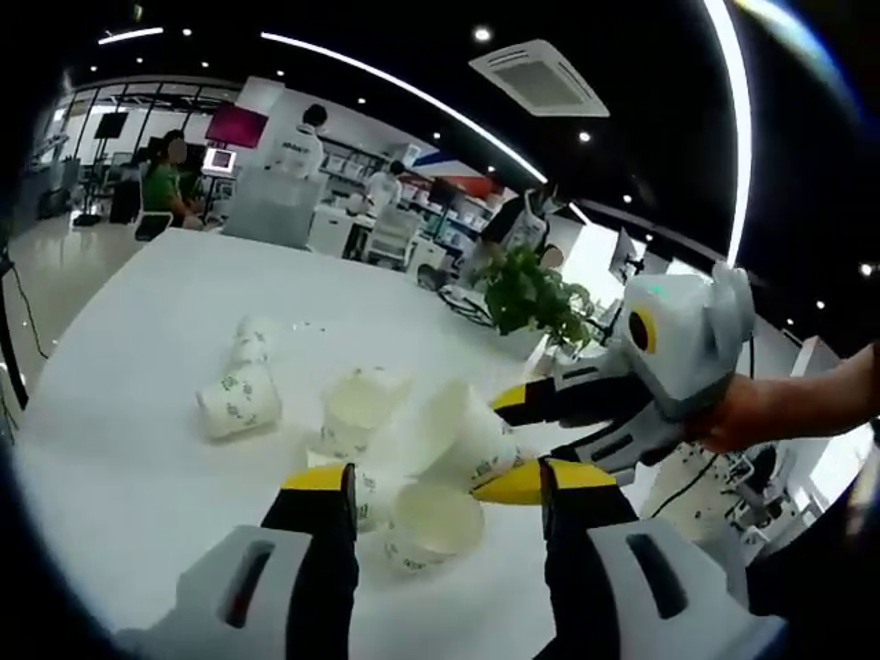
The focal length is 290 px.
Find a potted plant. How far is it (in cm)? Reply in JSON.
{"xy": [530, 296], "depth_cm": 77.5}
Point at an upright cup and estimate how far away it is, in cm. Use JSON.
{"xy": [435, 524], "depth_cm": 17.9}
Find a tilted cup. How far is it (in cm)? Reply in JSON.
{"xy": [461, 429], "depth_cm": 16.6}
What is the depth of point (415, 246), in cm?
291.6
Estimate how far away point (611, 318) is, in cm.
205.8
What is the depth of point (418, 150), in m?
3.665
